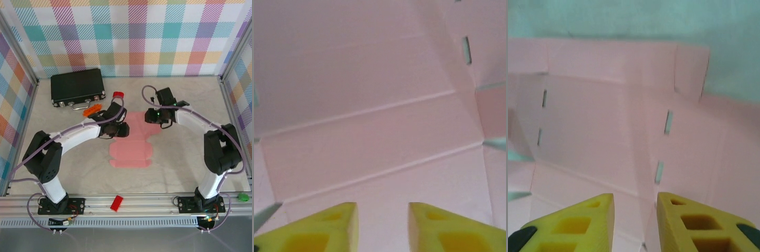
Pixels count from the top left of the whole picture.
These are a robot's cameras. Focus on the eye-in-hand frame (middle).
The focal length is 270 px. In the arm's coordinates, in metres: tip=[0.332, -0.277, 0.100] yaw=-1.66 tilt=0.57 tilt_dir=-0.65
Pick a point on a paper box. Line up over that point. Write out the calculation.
Paper box: pixel (371, 87)
Where the gripper would land: (341, 174)
Error right in the image ≈ 0.020 m
Error up in the image ≈ 0.055 m
Image right, in the arm's axes = (cos(yaw), sin(yaw)) = (cos(-1.66), sin(-1.66)) = (-0.089, -0.996)
Image up, in the arm's axes = (-sin(yaw), cos(yaw)) = (0.996, -0.089)
Move = error right · image right + error up · image up = 0.020 · (-0.089, -0.996) + 0.055 · (0.996, -0.089) = (0.053, -0.025) m
New position = tip + move = (0.332, -0.277) + (0.053, -0.025) = (0.385, -0.302) m
Distance to move = √(0.053² + (-0.025)²) = 0.059 m
Already lined up (within 0.02 m)? 0.059 ≥ 0.02, so no
